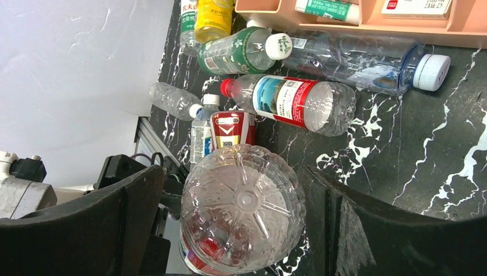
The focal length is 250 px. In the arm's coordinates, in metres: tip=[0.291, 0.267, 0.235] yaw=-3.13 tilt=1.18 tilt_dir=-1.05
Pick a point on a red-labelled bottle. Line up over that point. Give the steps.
Red-labelled bottle: pixel (293, 100)
Going straight down, the gripper lands at: (374, 161)
Offset right in the image: about -0.066 m
Offset up in the image: about 0.074 m
Image right, in the arm's axes = (cos(yaw), sin(yaw)) = (cos(-3.13), sin(-3.13)) = (-1.000, -0.012)
Image up, in the arm's axes = (-sin(yaw), cos(yaw)) = (0.012, -1.000)
Move = offset right * image right + offset up * image up = -0.066 * (-1.000, -0.012) + 0.074 * (0.012, -1.000) = (0.067, -0.073) m
Goal = tip + move = (0.291, 0.267) + (0.067, -0.073) = (0.358, 0.194) m
Length of the move = sqrt(0.067^2 + (-0.073)^2) = 0.099 m
Lined up before the move (within 0.02 m)? 0.099 >= 0.02, so no
